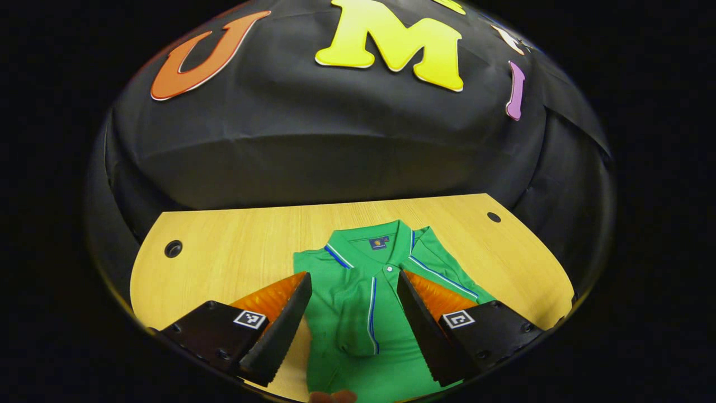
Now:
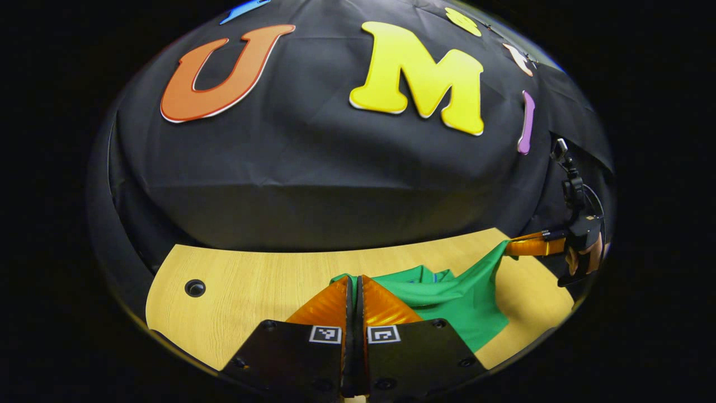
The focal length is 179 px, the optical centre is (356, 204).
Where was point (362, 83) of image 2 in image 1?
[328, 45]
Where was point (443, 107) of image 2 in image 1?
[415, 63]
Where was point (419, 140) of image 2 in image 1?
[389, 90]
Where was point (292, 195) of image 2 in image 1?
[262, 148]
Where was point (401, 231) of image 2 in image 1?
[377, 185]
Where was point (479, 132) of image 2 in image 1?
[458, 88]
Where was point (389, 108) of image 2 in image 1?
[356, 63]
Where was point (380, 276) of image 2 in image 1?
[352, 229]
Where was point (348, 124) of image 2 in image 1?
[314, 79]
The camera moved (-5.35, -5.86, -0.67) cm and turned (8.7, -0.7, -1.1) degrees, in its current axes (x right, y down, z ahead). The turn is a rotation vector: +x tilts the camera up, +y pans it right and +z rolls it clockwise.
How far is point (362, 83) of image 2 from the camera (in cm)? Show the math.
In image 1: (328, 45)
Lens distortion: too large to triangulate
Depth: about 25.1 cm
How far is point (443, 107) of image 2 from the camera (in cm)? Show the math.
In image 1: (415, 63)
Lens distortion: too large to triangulate
Depth: about 29.3 cm
